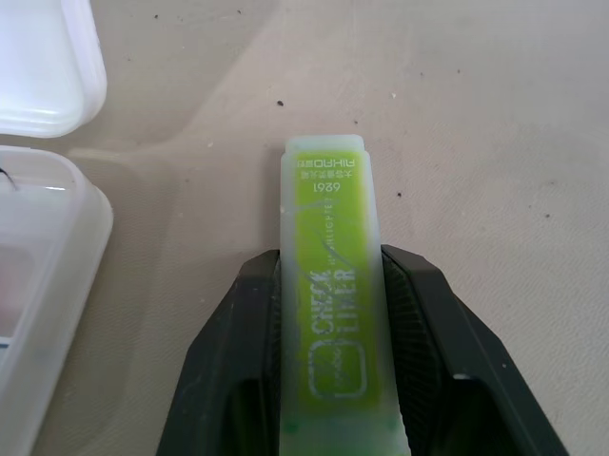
The spot at (426,79) sits deeper in the scene than the spot at (556,329), by 0.041 metres.
From the lens, the green marker @ (331,313) is about 0.081 metres away.
In the comparison between the spot at (401,204) and the spot at (356,416), the closer to the camera is the spot at (356,416).
The spot at (247,164) sits 0.121 metres from the camera.
